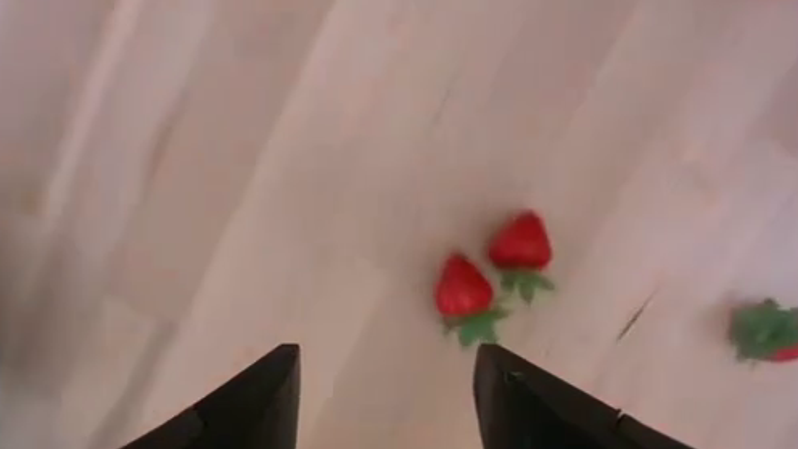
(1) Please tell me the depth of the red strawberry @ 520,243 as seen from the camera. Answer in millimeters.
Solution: 270mm
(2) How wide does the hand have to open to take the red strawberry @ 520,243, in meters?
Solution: 0.03m
